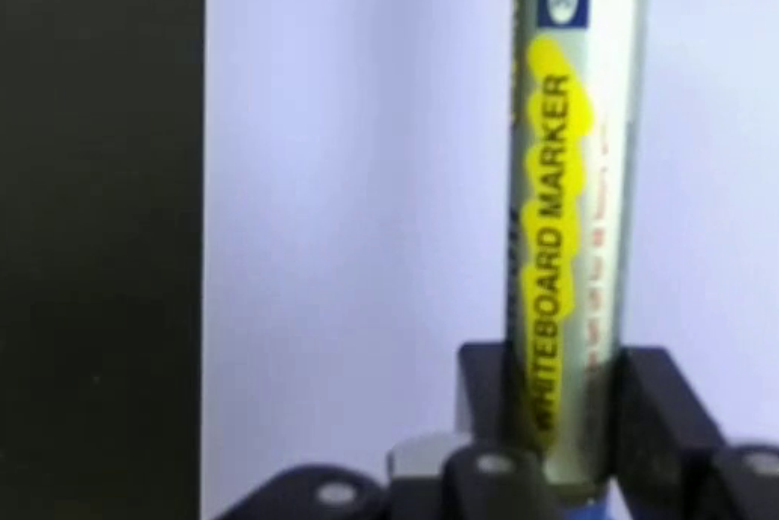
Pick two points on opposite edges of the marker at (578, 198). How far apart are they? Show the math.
Physical span ≈ 1.6 cm
Endpoints: (509, 195), (628, 201)
Apparent span = √((628 − 509)² + (201 − 195)²) = 119 px
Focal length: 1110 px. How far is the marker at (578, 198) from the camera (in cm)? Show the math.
Depth = focal length × physical span / apparent span = 1110 × 1.6 / 119 = 14.9 cm
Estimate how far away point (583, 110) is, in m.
0.146
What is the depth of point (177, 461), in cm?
23.5
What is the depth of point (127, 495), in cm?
23.6
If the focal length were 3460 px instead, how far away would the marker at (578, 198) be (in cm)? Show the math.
Depth = focal length × physical span / apparent span = 3460 × 1.6 / 119 = 46.5 cm
